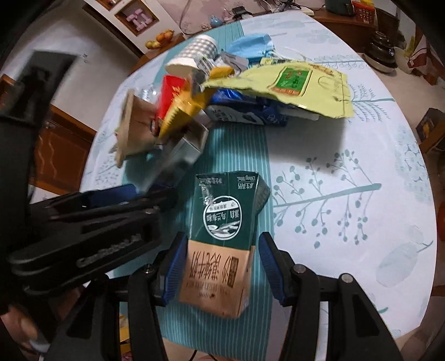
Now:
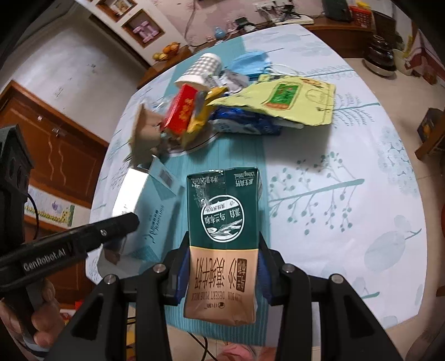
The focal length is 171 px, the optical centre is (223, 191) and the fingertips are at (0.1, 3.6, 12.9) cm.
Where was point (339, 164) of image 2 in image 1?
[354, 165]
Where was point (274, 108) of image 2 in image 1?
[283, 94]
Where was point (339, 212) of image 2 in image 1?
[353, 222]
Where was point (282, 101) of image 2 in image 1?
[291, 86]
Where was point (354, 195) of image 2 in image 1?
[370, 203]
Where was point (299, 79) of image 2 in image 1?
[308, 64]
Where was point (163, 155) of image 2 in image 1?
[152, 146]
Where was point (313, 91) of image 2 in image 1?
[325, 78]
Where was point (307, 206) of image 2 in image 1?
[318, 213]
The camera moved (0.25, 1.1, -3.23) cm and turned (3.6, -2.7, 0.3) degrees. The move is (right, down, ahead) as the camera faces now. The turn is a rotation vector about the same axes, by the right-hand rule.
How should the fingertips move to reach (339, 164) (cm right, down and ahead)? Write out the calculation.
Match in image 1: (354, 165)
Lens distortion: too large to triangulate
Estimated depth ≈ 14.5 cm
Right of the camera ≈ 12.0 cm
Down from the camera ≈ -2.8 cm
Offset = (right, down, depth) - fingertips = (12.0, -2.8, 14.5) - (0.1, 3.6, 12.9) = (11.9, -6.4, 1.6) cm
Is that point where the fingertips would close? no
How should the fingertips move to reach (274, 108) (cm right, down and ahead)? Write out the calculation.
Match in image 1: (283, 94)
Lens distortion: too large to triangulate
Estimated depth ≈ 14.8 cm
Right of the camera ≈ 5.0 cm
Down from the camera ≈ -8.1 cm
Offset = (right, down, depth) - fingertips = (5.0, -8.1, 14.8) - (0.1, 3.6, 12.9) = (4.9, -11.7, 1.9) cm
Is that point where the fingertips would close? no
